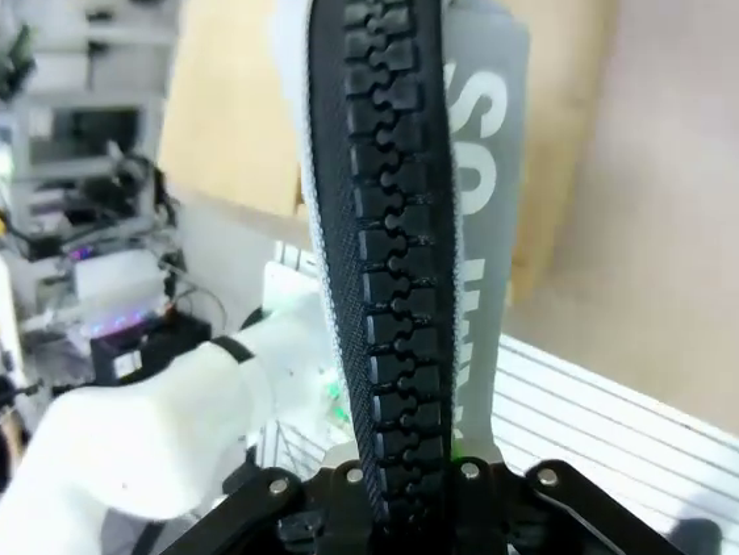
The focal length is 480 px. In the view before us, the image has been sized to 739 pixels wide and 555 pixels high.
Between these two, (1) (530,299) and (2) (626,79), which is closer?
(2) (626,79)

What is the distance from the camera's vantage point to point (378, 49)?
6.7cm

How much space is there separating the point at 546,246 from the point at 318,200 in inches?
9.32

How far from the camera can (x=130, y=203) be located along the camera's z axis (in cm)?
193.5

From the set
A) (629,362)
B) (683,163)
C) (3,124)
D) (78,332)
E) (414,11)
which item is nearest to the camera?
(414,11)

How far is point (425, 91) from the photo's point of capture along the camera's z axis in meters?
0.069

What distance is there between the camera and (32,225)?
4.949ft

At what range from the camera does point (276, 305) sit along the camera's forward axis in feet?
2.248

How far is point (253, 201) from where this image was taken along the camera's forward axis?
37.9 centimetres

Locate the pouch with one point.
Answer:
(483, 171)

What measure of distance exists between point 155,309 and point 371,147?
230.5 cm

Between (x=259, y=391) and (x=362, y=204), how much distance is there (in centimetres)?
45.1

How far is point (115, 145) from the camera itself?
73.24 inches

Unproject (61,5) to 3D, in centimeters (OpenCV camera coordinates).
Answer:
(-209.7, -185.7, 239.8)

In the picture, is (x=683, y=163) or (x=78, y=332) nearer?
(x=683, y=163)

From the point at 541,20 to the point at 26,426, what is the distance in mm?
2360

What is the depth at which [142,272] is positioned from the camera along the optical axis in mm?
2070

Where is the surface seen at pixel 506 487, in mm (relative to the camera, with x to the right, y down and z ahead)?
(31, 47, 99)
